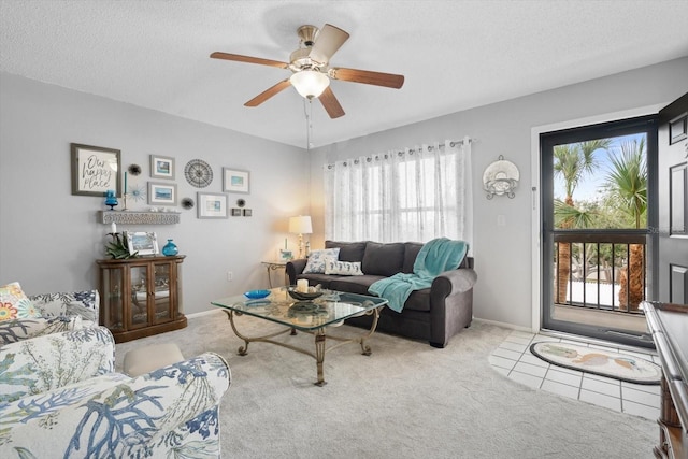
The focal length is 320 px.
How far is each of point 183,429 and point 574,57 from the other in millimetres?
3554

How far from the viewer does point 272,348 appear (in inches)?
116

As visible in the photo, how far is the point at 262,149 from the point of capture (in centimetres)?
488

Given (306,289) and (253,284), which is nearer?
(306,289)

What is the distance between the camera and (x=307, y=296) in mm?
2666

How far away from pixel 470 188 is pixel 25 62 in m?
4.43

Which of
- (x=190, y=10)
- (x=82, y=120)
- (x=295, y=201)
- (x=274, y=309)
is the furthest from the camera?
(x=295, y=201)

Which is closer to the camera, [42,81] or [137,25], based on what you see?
[137,25]

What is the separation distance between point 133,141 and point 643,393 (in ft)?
16.6

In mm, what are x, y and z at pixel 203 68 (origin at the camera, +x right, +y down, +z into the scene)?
(-1234, -1418, 2779)

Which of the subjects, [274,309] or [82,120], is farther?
[82,120]

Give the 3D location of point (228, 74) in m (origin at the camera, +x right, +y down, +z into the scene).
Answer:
(-1.06, -1.41, 2.89)

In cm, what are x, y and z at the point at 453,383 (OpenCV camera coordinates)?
(78, 110, 226)

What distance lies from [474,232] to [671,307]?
2449 mm

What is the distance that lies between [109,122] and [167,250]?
151 centimetres

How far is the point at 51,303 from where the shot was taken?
2057 millimetres

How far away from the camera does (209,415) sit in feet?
3.41

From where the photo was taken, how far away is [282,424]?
1.82m

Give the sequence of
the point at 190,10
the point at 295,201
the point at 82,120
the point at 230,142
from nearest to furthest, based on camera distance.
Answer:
the point at 190,10
the point at 82,120
the point at 230,142
the point at 295,201

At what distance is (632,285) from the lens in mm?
3469

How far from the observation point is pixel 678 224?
221cm

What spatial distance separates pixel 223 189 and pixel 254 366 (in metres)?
2.64

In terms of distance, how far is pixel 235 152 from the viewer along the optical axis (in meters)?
4.54
